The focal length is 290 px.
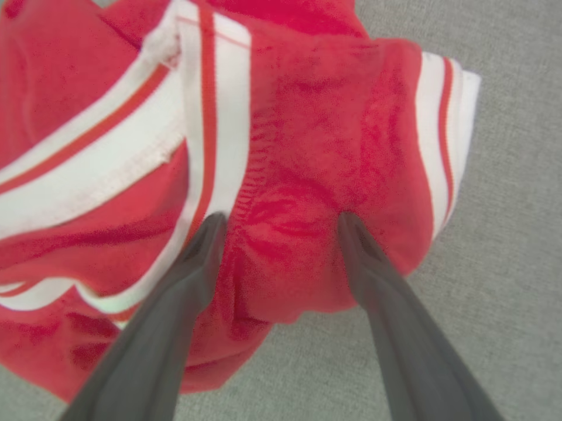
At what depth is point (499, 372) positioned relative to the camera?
110 mm

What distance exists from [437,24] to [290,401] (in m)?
0.169

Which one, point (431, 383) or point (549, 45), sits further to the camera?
point (549, 45)

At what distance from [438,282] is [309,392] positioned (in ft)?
0.230

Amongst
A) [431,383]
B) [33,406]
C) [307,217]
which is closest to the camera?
[431,383]

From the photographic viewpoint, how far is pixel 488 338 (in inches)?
4.32

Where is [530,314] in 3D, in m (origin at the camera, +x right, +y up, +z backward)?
(0.100, -0.042, -0.108)

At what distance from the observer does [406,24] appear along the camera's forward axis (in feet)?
0.364

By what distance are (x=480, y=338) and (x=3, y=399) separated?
0.232m

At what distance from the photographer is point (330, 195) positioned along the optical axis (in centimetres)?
10.3

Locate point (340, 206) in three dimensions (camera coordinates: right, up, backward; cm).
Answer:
(2.2, 0.2, -10.3)

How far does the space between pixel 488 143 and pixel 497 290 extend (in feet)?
0.193

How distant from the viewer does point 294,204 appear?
0.339 feet

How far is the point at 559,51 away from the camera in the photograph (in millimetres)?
105

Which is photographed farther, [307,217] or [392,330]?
[307,217]

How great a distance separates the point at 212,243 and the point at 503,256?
111mm

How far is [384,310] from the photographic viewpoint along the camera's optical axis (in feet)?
0.226

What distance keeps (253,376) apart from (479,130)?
137 millimetres

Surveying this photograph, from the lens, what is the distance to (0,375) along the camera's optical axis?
145 mm

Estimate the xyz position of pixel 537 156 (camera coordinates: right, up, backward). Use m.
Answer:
(0.103, 0.021, -0.106)

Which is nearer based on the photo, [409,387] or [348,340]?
[409,387]

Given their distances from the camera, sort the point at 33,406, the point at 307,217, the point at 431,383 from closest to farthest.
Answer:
the point at 431,383
the point at 307,217
the point at 33,406

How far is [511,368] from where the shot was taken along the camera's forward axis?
0.109 meters
